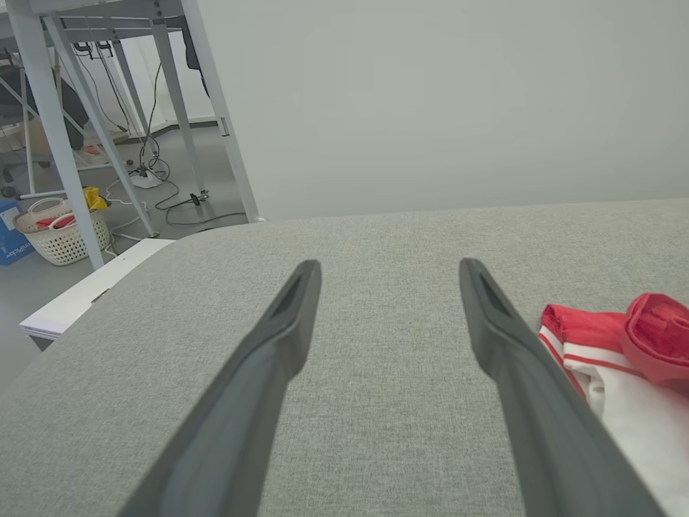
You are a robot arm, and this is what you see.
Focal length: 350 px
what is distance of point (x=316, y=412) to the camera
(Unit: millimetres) About 232 millimetres.
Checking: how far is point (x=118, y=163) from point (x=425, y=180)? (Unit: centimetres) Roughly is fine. It comes to 114 centimetres.
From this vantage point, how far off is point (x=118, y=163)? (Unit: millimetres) Depth: 1268 millimetres.
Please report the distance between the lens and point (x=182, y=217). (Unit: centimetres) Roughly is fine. Maybe 153 centimetres.
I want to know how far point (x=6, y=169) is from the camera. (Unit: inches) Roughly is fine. Somewhere near 90 inches.
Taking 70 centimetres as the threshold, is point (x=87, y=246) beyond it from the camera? Yes.
